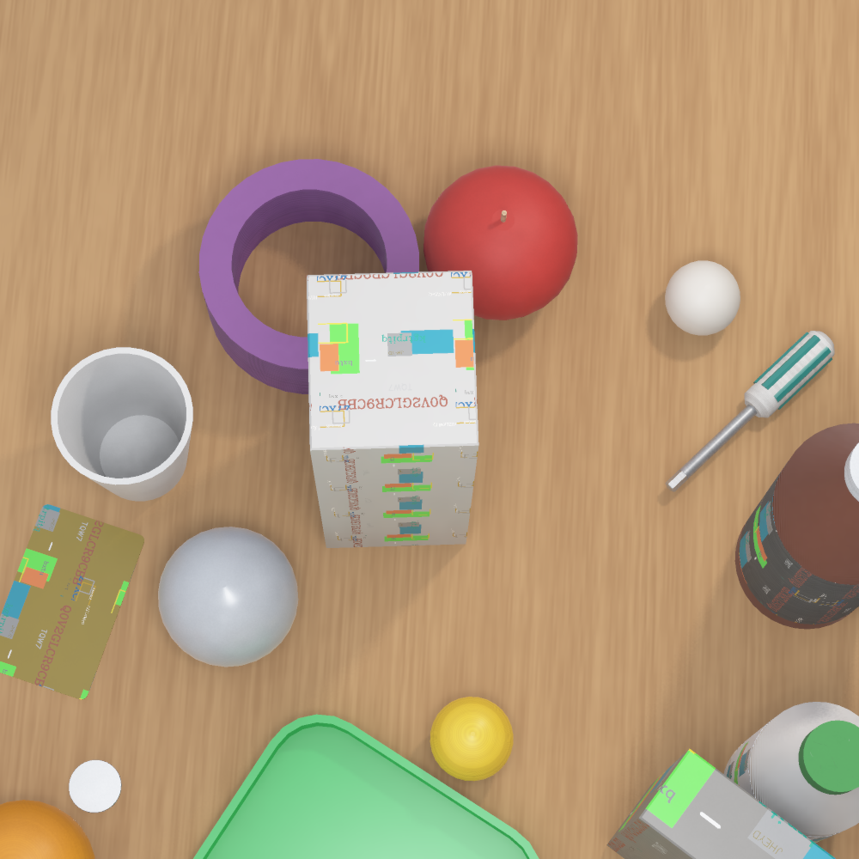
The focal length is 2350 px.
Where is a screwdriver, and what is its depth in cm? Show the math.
Location: (767, 394)
Endpoints: (668, 488), (828, 337)
Size in the image = √((828 - 668)² + (488 - 337)²) = 220 px
True size ≈ 11.1 cm
Depth = focal length × true size / size in the image = 2350 × 11.1 / 220 = 118.6 cm
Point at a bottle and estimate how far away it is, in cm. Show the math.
Location: (804, 768)
Endpoints: (776, 813), (852, 712)
Size in the image = √((852 - 776)² + (813 - 712)²) = 126 px
True size ≈ 5.5 cm
Depth = focal length × true size / size in the image = 2350 × 5.5 / 126 = 102.6 cm
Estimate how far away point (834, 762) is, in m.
0.98
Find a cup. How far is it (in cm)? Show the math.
Location: (124, 422)
Endpoints: (111, 491), (131, 348)
Size in the image = √((131 - 111)² + (491 - 348)²) = 144 px
True size ≈ 6.8 cm
Depth = focal length × true size / size in the image = 2350 × 6.8 / 144 = 111.0 cm
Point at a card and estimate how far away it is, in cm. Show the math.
Location: (65, 600)
Endpoints: (33, 683), (94, 519)
Size in the image = √((94 - 33)² + (683 - 519)²) = 175 px
True size ≈ 8.5 cm
Depth = focal length × true size / size in the image = 2350 × 8.5 / 175 = 114.1 cm
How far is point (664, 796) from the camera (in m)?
0.97
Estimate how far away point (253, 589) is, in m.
1.09
